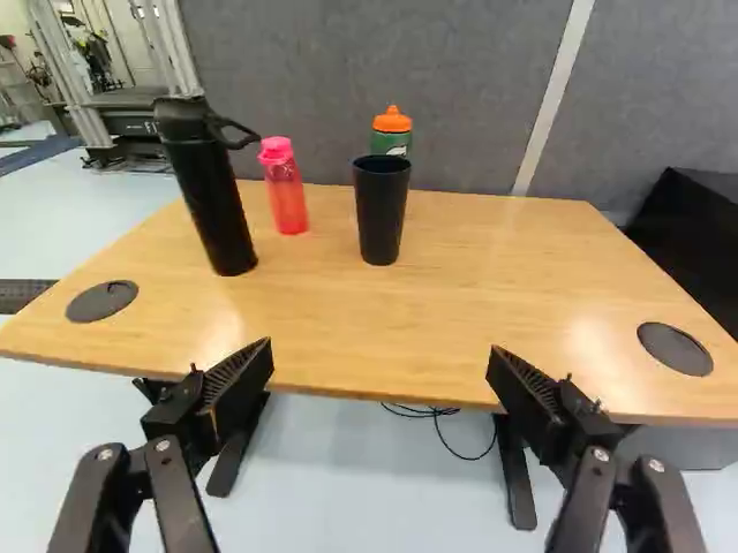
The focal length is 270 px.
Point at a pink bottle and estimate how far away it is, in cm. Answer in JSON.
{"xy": [283, 177], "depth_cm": 49.7}
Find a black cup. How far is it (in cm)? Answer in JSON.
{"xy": [381, 175], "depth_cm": 38.2}
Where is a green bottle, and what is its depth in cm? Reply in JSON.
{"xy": [393, 127], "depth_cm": 47.4}
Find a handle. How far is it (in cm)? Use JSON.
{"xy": [216, 121], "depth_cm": 32.7}
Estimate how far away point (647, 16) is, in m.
0.513
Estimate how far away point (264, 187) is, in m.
0.741
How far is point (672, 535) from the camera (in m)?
0.075
